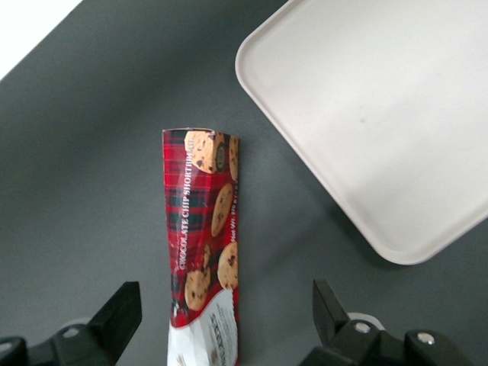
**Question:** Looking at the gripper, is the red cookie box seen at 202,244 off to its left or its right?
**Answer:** Left

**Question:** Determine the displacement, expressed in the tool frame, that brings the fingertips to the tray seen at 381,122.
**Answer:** 14.0 cm right, then 9.3 cm up, then 12.9 cm forward

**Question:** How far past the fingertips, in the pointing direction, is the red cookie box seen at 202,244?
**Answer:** 6.1 cm

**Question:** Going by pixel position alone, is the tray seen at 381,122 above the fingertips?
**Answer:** Yes

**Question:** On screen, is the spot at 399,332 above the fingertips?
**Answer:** No

